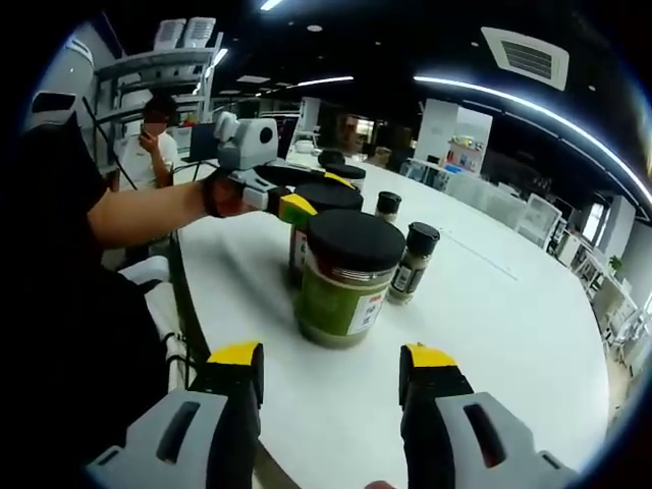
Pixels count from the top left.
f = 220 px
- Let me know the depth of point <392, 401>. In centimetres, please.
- approx. 15.9 cm
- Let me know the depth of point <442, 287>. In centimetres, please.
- approx. 32.5 cm
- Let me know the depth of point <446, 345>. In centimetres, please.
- approx. 22.1 cm
